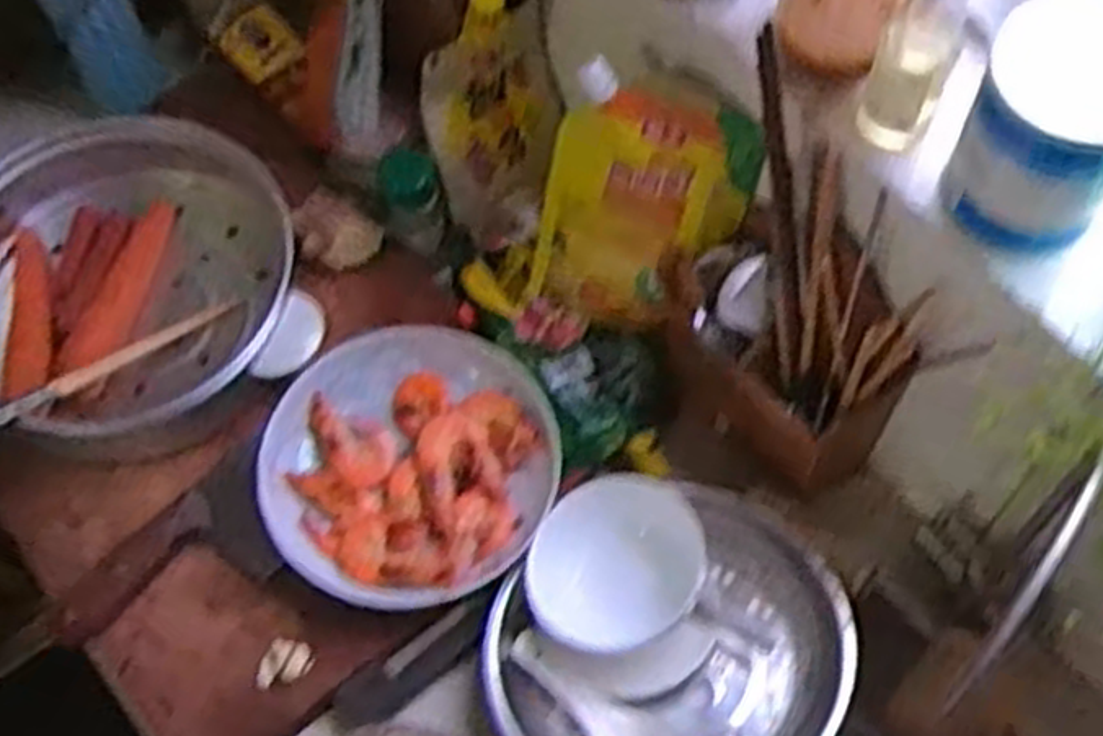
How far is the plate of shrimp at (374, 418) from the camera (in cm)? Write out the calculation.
Edge pixels: (255, 468), (560, 468)
Actual size ≈ 21.2 cm
Size in the image = 560 - 255 = 305 px
Focal length ≈ 1140 px
Depth = focal length * actual size / size in the image = 1140 * 21.2 / 305 = 79.2 cm
